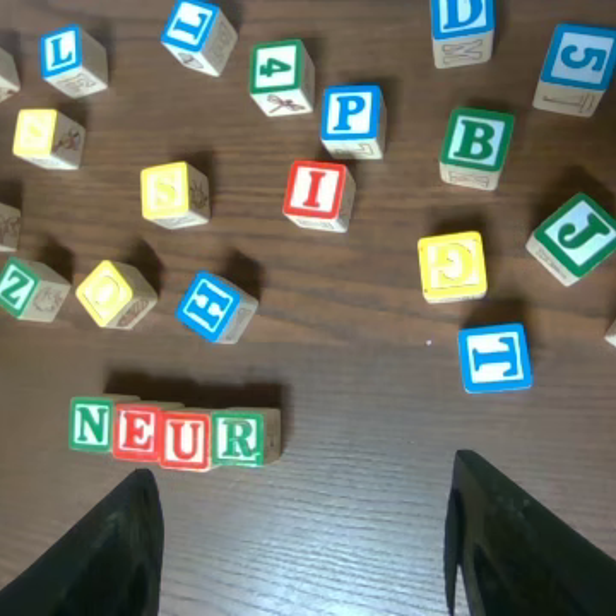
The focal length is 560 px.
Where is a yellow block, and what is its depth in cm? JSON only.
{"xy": [452, 254], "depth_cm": 27.1}
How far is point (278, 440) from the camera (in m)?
0.31
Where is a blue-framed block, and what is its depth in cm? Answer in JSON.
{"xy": [509, 358], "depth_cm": 25.8}
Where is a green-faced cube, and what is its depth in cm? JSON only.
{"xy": [577, 238], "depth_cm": 25.5}
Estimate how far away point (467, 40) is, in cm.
28.2
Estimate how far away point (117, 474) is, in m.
0.35
